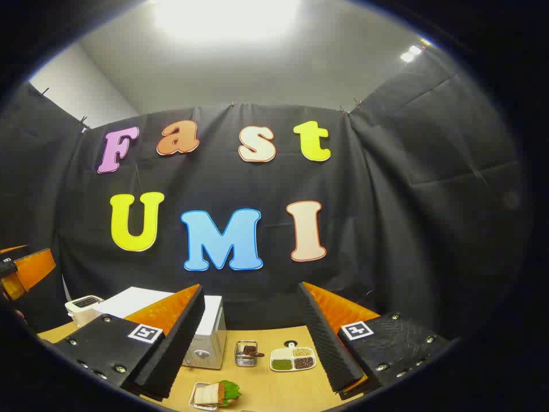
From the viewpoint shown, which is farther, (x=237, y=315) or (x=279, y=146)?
(x=279, y=146)

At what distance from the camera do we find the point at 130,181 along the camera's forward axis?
2.166 feet

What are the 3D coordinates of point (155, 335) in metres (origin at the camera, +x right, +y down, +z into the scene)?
(-0.053, 0.070, 0.051)

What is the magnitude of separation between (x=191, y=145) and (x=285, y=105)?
61.4cm

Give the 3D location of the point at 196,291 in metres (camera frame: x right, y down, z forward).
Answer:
(-0.059, 0.077, 0.119)

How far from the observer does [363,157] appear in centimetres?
87.5

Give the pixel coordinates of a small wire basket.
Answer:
(246,353)

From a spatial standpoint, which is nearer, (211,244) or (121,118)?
(211,244)

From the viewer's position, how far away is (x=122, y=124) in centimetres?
67.3

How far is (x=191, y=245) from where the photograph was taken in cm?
70.8

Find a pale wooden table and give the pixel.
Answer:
(277, 386)

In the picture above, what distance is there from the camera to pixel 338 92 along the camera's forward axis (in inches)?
70.37

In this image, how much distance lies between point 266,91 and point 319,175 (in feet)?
5.727

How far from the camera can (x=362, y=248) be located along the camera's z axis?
2.599ft

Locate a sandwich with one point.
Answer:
(215, 393)

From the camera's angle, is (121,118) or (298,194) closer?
(298,194)

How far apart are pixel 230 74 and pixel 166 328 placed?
2.281 m

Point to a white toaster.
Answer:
[82, 306]

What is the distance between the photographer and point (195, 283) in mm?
679

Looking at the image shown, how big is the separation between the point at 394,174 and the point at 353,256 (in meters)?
0.473

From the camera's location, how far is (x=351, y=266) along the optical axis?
78.5 centimetres
